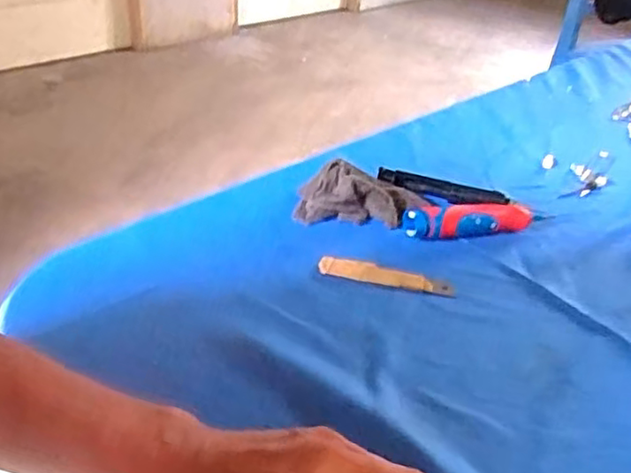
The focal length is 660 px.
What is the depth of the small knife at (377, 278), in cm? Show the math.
Edges: (317, 263), (453, 289)
Physical size parallel to the image plane ≈ 12.1 cm
Size in the image = √((453 − 317)² + (289 − 263)²) = 138 px
Distance from the camera = focal length × physical size / size in the image = 660 × 12.1 / 138 = 57.9 cm
